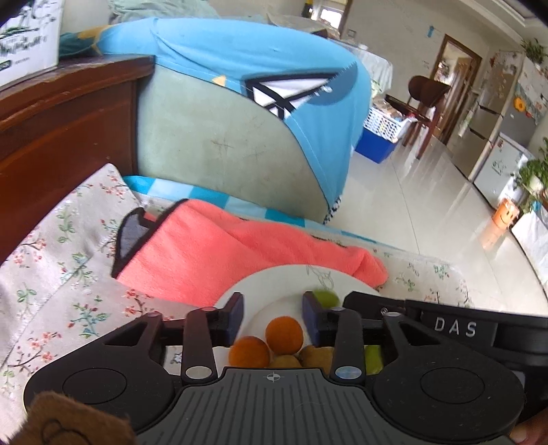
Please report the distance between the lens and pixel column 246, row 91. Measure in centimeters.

26.9cm.

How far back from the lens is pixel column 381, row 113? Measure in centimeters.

136.3cm.

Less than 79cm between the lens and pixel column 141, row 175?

Yes.

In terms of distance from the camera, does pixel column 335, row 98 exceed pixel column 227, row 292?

Yes.

